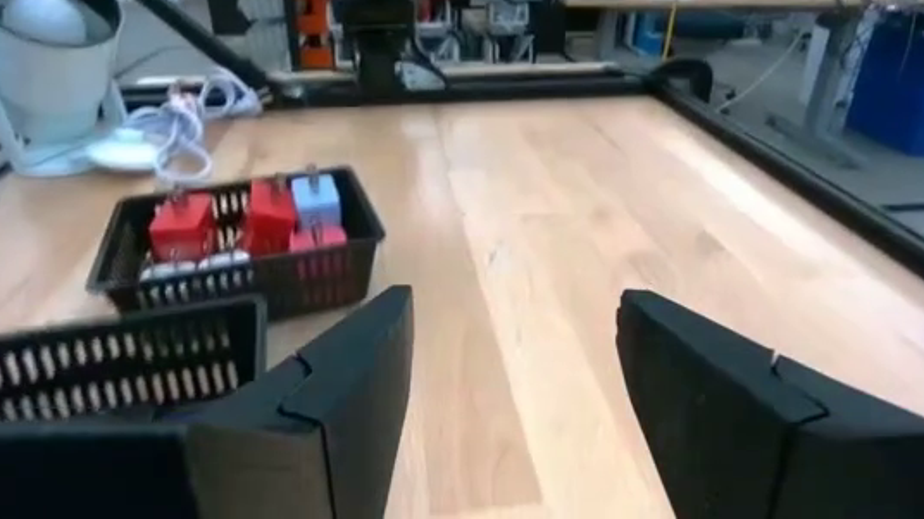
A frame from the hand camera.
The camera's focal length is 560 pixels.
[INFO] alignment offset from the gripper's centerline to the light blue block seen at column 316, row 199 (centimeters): left by 10; down by 6
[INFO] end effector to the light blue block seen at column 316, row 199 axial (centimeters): 24
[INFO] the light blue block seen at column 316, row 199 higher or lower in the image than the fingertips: higher
